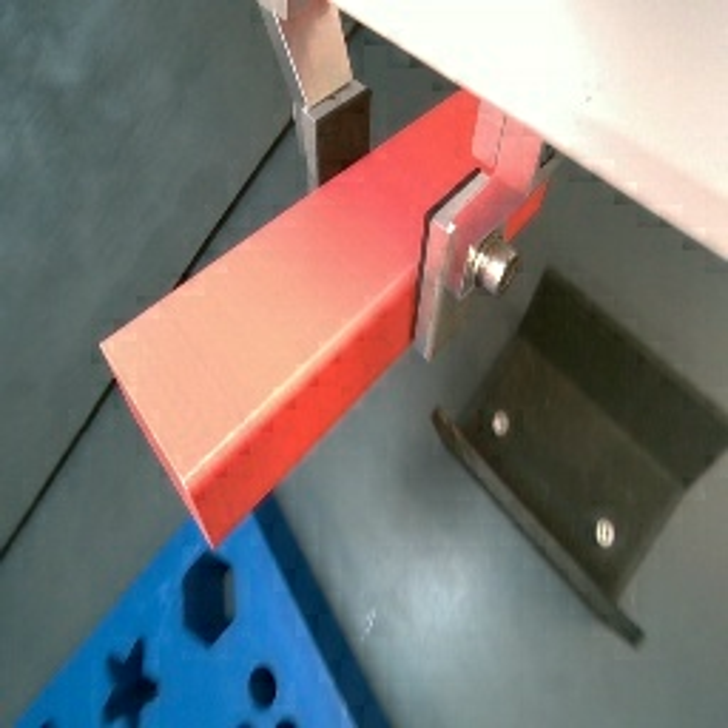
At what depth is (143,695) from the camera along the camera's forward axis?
11.50 inches

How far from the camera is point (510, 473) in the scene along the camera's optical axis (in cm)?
28.4

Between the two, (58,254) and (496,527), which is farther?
(58,254)

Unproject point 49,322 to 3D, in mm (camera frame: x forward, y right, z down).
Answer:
(372, -258, -28)

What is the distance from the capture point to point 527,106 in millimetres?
72

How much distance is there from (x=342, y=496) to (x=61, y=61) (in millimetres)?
326

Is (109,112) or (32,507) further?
(32,507)

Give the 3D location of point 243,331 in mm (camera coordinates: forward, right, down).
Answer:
(114, -29, -7)

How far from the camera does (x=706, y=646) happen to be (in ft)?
0.795

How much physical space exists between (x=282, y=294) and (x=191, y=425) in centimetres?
3.7

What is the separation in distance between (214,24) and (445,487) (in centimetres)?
33.1

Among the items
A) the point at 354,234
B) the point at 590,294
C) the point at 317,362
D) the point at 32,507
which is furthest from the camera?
the point at 32,507

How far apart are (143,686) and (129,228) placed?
0.875ft

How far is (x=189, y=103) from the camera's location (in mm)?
370

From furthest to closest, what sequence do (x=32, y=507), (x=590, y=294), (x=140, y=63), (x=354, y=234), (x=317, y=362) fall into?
(x=32, y=507)
(x=140, y=63)
(x=590, y=294)
(x=354, y=234)
(x=317, y=362)

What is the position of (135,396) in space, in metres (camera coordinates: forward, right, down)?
(0.102, -0.051, 0.005)

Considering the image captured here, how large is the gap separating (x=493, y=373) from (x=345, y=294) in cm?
20.3

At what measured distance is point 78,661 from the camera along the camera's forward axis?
29.7 cm

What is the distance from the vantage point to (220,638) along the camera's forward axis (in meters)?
0.272

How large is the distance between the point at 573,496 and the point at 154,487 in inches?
12.42

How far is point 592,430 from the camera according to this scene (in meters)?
0.275

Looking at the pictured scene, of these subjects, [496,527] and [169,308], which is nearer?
[169,308]

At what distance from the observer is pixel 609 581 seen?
25.5cm
